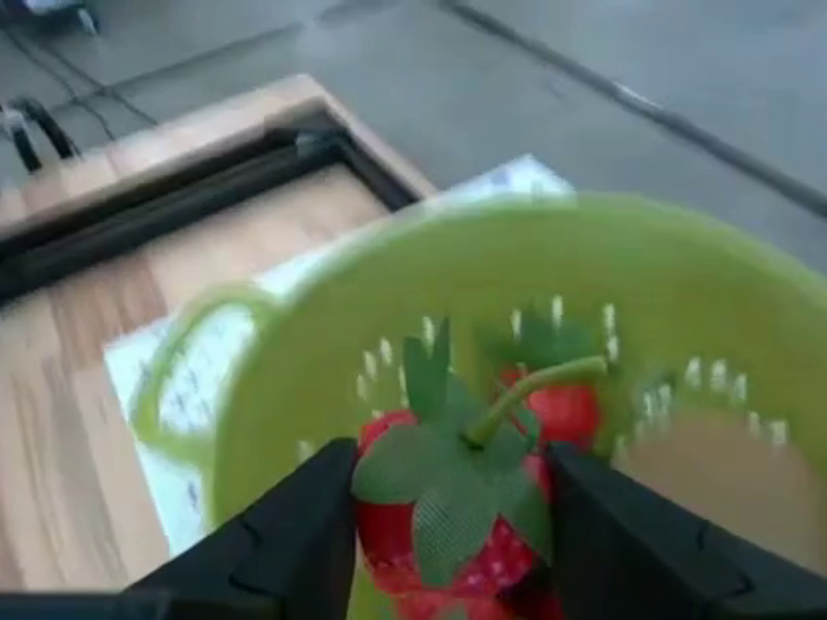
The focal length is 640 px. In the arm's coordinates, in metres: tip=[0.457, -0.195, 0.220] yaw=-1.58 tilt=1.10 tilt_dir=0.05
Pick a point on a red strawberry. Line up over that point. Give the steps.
Red strawberry: pixel (447, 516)
Where the gripper would land: (455, 466)
Error right in the picture ~ -0.002 m
Error up in the picture ~ -0.013 m
Picture right, in the arm's axes = (cos(yaw), sin(yaw)) = (cos(-1.58), sin(-1.58)) = (-0.009, -1.000)
Picture up, in the arm's axes = (-sin(yaw), cos(yaw)) = (1.000, -0.009)
Move = error right * picture right + error up * picture up = -0.002 * (-0.009, -1.000) + (-0.013) * (1.000, -0.009) = (-0.013, 0.002) m
Target = tip + move = (0.457, -0.195) + (-0.013, 0.002) = (0.444, -0.193) m
Distance to move = sqrt((-0.013)**2 + 0.002**2) = 0.013 m
Already lined up (within 0.02 m)? 0.013 < 0.02, so yes
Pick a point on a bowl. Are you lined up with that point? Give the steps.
Bowl: pixel (745, 374)
Where the gripper would land: (455, 466)
Error right in the picture ~ 0.077 m
Error up in the picture ~ 0.050 m
Picture right, in the arm's axes = (cos(yaw), sin(yaw)) = (cos(-1.58), sin(-1.58)) = (-0.009, -1.000)
Picture up, in the arm's axes = (-sin(yaw), cos(yaw)) = (1.000, -0.009)
Move = error right * picture right + error up * picture up = 0.077 * (-0.009, -1.000) + 0.050 * (1.000, -0.009) = (0.049, -0.077) m
Target = tip + move = (0.457, -0.195) + (0.049, -0.077) = (0.506, -0.272) m
Distance to move = sqrt(0.049**2 + (-0.077)**2) = 0.091 m
Lined up (within 0.02 m)? 0.091 >= 0.02, so no
